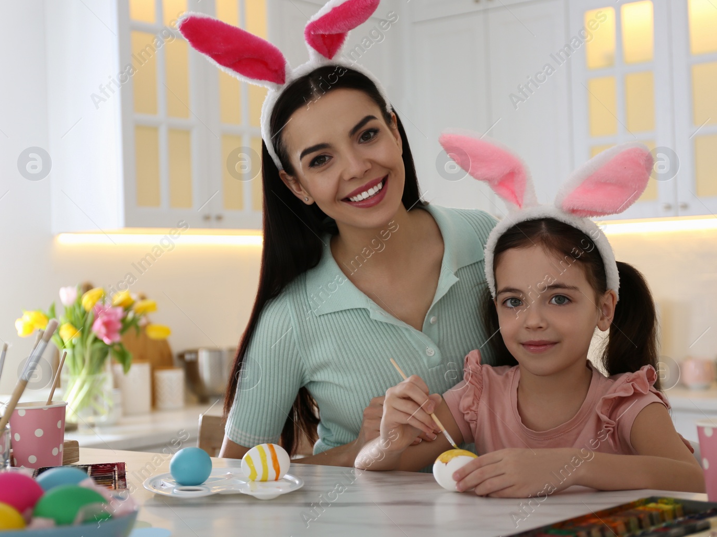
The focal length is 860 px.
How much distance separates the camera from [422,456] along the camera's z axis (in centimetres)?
144

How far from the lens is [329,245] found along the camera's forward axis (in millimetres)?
1747

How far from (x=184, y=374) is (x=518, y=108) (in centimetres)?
170

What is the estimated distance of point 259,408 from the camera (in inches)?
65.4

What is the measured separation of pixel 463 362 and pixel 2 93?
2.00 m

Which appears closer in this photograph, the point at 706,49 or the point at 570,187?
the point at 570,187

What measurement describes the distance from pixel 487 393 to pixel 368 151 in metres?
0.49

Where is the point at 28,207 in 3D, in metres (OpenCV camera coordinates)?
(-1.13, -0.21, 2.92)

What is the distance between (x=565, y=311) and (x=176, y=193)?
1852 mm

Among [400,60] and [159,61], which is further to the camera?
[400,60]

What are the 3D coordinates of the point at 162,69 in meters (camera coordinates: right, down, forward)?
(-0.67, -0.68, 2.92)

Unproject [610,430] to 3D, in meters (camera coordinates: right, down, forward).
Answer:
(0.40, 0.26, 1.36)

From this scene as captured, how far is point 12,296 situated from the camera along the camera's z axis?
2.86 meters

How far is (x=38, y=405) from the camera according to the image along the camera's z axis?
1273 millimetres

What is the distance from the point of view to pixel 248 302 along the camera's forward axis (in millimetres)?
3651

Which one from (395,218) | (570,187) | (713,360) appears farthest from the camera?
(713,360)

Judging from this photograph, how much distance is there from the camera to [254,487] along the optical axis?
1.07 metres

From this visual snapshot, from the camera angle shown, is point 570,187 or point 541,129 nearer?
point 570,187

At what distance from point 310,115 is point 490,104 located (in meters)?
2.13

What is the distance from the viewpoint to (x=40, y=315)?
2.66 m

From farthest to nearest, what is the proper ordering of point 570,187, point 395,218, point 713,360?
point 713,360 > point 395,218 > point 570,187

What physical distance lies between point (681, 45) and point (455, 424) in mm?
2191

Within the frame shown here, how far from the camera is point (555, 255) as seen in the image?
144 centimetres
